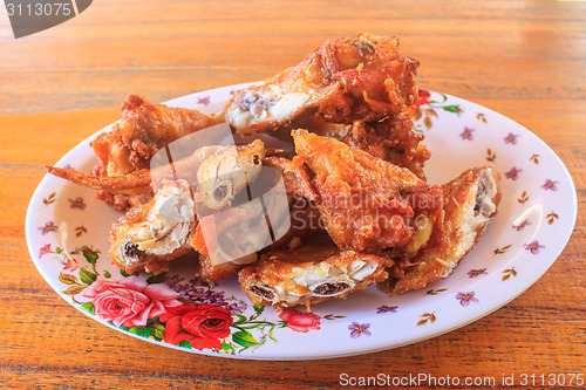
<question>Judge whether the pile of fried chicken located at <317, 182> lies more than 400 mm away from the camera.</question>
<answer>nope</answer>
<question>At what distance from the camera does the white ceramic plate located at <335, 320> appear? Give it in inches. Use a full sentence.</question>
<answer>From where the picture was taken, the white ceramic plate located at <335, 320> is about 12.5 in away.</answer>
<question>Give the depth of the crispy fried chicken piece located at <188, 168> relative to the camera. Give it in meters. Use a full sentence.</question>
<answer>Seen from the camera, the crispy fried chicken piece located at <188, 168> lies at a depth of 0.349 m.</answer>
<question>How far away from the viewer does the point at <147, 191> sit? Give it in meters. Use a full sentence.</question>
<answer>The point at <147, 191> has a depth from the camera of 0.355 m.</answer>
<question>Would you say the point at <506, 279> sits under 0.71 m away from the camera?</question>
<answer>yep</answer>
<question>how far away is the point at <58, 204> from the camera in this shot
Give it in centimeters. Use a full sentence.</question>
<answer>From the viewpoint of this photo, the point at <58, 204> is 37.8 cm away.</answer>
